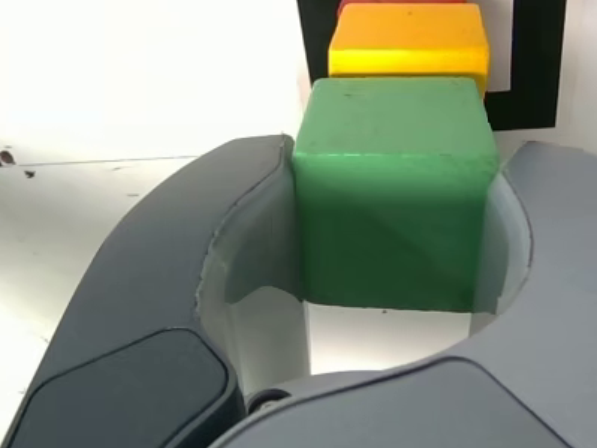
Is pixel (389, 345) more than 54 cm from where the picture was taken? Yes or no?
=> No
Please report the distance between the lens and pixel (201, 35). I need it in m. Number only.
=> 0.236
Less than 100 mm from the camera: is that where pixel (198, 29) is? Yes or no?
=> No
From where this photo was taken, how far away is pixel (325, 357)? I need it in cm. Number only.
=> 34.9
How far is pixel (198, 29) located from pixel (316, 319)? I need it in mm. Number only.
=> 172
